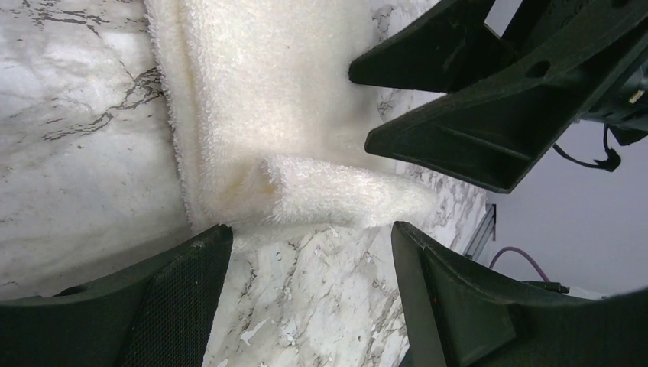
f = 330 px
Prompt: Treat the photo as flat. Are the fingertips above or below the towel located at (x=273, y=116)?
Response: In the photo, the fingertips are below the towel located at (x=273, y=116).

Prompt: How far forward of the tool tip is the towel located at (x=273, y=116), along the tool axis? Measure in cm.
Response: Around 4.7 cm to go.

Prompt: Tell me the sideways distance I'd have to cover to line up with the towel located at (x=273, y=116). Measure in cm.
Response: It's 1.8 cm to the left.

